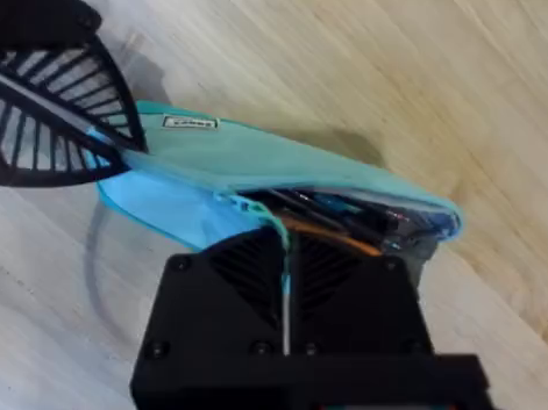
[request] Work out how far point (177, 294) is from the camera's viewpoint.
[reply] 6.2 inches
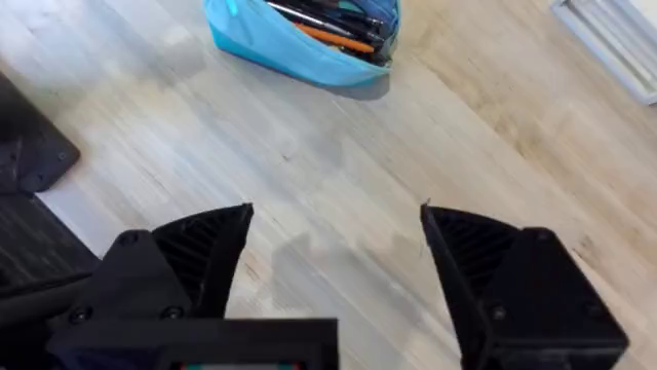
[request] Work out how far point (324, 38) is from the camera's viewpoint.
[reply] 17.6 inches
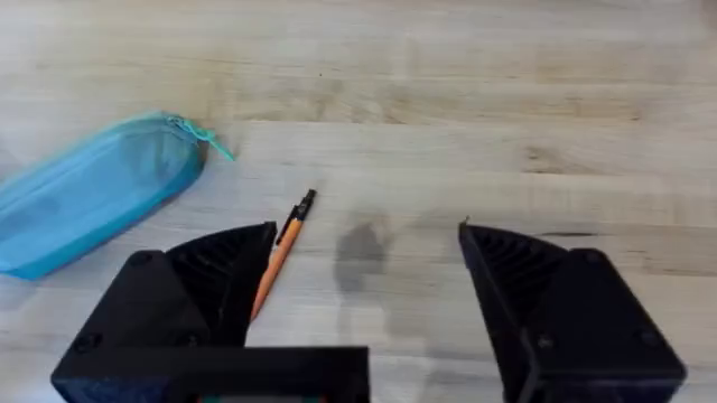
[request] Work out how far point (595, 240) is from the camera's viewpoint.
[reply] 15.2 inches
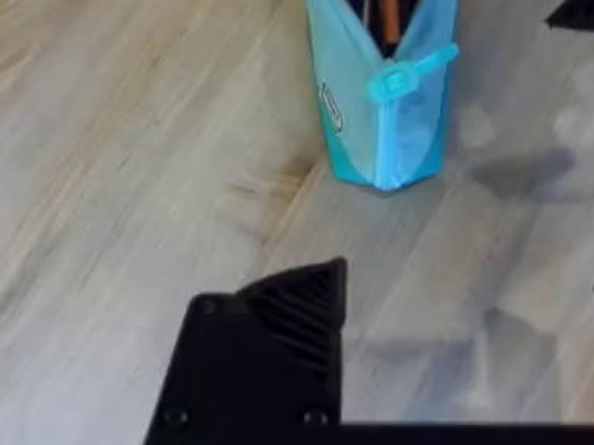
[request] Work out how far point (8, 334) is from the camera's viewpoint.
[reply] 15.6 inches
